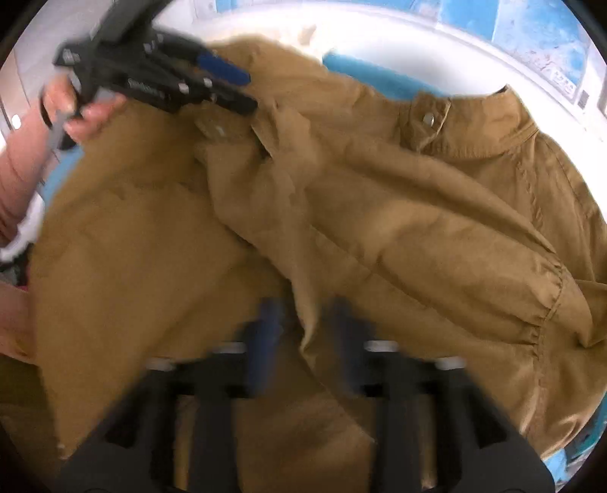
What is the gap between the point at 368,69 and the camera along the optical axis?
0.902 feet

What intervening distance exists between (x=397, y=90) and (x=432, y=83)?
57 millimetres

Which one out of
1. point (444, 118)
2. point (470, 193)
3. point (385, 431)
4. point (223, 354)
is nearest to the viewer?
point (385, 431)

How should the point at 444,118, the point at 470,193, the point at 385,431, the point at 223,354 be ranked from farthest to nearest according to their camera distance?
the point at 444,118 → the point at 470,193 → the point at 223,354 → the point at 385,431

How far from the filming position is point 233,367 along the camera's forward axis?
0.07m

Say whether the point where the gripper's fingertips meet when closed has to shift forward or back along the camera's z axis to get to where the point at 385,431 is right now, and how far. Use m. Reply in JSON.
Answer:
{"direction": "back", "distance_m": 0.083}

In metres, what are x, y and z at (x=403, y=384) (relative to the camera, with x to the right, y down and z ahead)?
(0.032, 0.043, 0.060)

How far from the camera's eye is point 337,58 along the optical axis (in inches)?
11.39

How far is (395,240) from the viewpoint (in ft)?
0.44

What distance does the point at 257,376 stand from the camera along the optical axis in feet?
0.23

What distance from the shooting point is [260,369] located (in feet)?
0.24

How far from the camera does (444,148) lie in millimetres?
168

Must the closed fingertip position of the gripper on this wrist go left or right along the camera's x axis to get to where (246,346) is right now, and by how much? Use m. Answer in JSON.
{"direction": "left", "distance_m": 0.022}

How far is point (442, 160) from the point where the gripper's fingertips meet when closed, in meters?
0.18

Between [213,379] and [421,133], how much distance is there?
228 mm

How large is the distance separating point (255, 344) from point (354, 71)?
39.4 cm

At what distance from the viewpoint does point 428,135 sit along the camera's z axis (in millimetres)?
168

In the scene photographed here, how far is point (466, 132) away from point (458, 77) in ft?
0.50

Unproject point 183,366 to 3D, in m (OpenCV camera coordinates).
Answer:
(-0.042, 0.042, 0.068)

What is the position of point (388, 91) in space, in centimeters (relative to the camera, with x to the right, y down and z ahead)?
(13.1, -23.9, 27.8)

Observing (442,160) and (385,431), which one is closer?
(385,431)

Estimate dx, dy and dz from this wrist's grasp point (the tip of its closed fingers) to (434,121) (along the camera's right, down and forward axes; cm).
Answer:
(11.6, -15.0, 3.1)

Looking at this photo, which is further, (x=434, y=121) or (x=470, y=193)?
(x=434, y=121)

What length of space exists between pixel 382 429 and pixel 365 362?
0.03 m

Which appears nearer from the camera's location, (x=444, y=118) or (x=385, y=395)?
(x=385, y=395)

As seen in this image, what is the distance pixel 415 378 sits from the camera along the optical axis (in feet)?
0.21

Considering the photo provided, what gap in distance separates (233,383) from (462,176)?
0.551 ft
